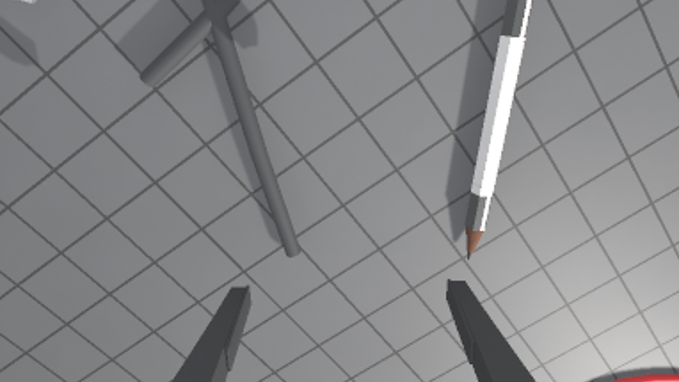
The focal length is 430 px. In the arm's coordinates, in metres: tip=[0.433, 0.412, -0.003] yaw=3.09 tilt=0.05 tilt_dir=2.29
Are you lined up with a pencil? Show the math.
Pencil: pixel (507, 64)
Going straight down, the gripper lands at: (343, 222)
Offset right in the image ≈ 0.056 m
Offset up in the image ≈ 0.062 m
Image right, in the arm's axes = (cos(yaw), sin(yaw)) = (cos(3.09), sin(3.09)) = (-0.999, 0.052)
Image up, in the arm's axes = (-sin(yaw), cos(yaw)) = (-0.052, -0.999)
Move = offset right * image right + offset up * image up = 0.056 * (-0.999, 0.052) + 0.062 * (-0.052, -0.999) = (-0.059, -0.059) m
Goal = tip + move = (0.433, 0.412) + (-0.059, -0.059) = (0.374, 0.353) m
Distance to move = sqrt((-0.059)^2 + (-0.059)^2) = 0.083 m
Lined up (within 0.02 m)? 0.083 >= 0.02, so no
